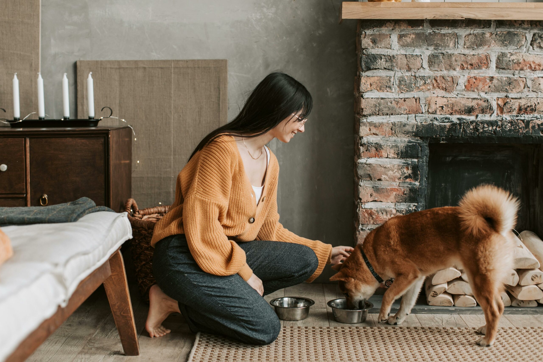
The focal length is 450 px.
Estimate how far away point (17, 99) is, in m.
2.221
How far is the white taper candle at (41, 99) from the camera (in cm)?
220.7
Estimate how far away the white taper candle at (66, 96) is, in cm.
221.7
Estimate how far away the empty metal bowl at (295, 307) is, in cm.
196.1
